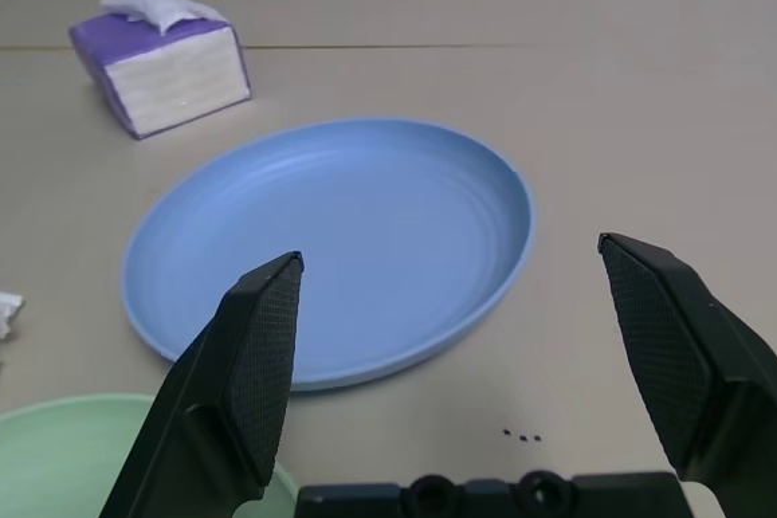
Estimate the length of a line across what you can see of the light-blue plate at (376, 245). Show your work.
Real size ≈ 18.8 cm
Opposite edges: (122, 299), (532, 212)
Apparent size = √((532 - 122)² + (299 - 212)²) = 419 px
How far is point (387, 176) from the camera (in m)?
0.316
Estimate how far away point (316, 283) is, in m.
0.259
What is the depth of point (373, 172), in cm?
32.0
